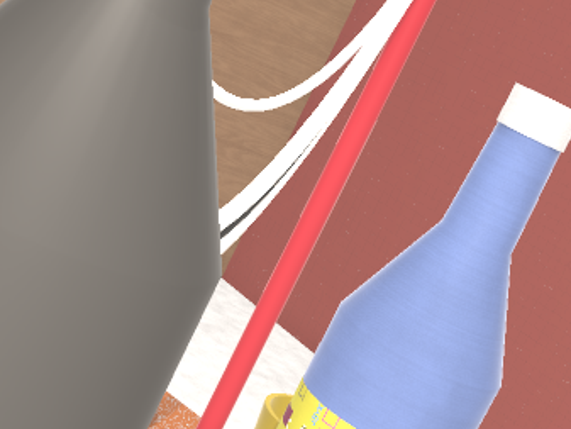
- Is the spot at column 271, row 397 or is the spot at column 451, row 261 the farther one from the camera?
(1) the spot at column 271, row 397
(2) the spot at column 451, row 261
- (1)
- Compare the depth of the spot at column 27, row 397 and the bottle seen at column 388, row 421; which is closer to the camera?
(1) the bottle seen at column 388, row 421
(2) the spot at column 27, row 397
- (2)
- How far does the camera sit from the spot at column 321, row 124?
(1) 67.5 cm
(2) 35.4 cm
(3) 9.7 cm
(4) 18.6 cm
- (1)
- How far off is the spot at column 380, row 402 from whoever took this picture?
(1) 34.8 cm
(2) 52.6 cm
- (2)
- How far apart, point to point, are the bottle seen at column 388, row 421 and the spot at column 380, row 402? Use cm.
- 0.8 cm.
